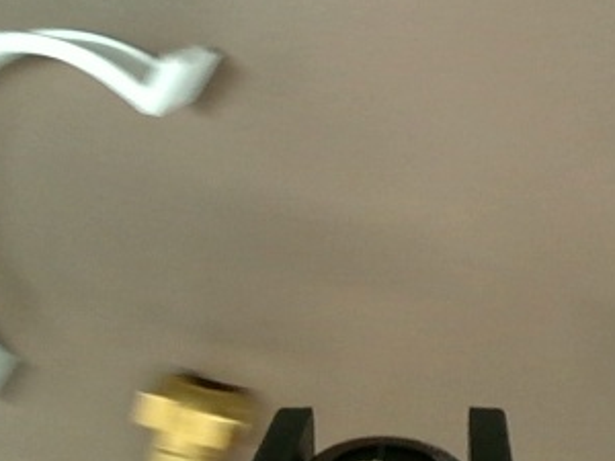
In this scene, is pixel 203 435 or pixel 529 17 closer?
pixel 529 17

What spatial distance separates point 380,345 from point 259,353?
5.3cm

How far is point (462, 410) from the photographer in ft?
1.032

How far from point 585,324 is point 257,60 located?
15.9 centimetres

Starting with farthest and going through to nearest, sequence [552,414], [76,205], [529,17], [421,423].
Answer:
[76,205] → [421,423] → [552,414] → [529,17]

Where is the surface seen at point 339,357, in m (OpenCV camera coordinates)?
(0.014, 0.051, 0.327)

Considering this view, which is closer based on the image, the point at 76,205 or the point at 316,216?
the point at 316,216

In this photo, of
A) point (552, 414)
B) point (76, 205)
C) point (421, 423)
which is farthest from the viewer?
point (76, 205)

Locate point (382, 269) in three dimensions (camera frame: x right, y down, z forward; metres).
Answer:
(0.030, 0.015, 0.310)

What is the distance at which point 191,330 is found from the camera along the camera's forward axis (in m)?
0.348

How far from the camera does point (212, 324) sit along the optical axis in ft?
1.127

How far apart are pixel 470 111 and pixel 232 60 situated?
0.307 feet

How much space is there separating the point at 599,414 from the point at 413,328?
7.9 centimetres

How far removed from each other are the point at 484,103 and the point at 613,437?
0.138 m

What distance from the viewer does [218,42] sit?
309 millimetres

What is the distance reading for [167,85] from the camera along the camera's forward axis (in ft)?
0.959

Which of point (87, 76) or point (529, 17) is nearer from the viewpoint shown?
point (529, 17)

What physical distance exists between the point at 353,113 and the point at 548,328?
10.9 cm

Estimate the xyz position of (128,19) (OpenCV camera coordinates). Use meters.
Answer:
(-0.069, -0.083, 0.320)

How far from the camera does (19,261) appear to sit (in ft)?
1.210

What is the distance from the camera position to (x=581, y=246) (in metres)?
0.280

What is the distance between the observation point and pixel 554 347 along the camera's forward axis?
11.57 inches

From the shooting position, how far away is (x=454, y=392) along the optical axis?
31.3cm
